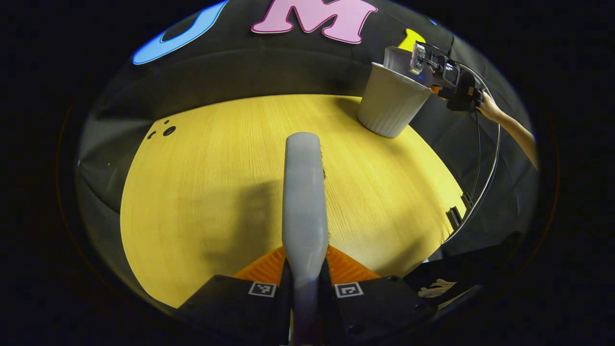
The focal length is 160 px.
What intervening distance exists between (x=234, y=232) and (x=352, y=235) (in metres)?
0.217

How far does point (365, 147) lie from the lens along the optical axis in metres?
0.419

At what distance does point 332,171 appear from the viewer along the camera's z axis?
0.349 m

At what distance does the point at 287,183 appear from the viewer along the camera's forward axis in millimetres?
128

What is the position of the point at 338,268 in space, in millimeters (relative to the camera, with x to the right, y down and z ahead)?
(24, 79, 95)

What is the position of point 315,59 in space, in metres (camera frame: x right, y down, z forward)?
(0.028, -0.454, 0.385)

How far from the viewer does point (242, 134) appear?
1.245 feet

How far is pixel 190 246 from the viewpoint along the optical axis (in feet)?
0.637

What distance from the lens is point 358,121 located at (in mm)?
500

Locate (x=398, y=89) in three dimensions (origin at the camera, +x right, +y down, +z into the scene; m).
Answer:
(0.251, -0.272, 0.305)

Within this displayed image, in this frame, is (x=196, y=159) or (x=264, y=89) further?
(x=264, y=89)

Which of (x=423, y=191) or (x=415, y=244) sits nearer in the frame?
(x=415, y=244)

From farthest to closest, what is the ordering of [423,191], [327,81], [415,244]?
[327,81]
[423,191]
[415,244]

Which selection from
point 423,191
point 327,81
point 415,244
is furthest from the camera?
point 327,81

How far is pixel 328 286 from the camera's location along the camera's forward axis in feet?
0.241

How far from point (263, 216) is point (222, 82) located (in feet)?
1.655

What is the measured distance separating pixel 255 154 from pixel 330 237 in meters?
0.264

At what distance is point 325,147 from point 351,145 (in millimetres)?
80

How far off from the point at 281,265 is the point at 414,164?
51.0 centimetres

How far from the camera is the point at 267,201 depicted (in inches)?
11.07

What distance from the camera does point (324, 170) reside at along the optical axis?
34.7 cm

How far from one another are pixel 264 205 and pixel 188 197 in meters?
0.172

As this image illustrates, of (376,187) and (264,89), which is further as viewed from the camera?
(264,89)
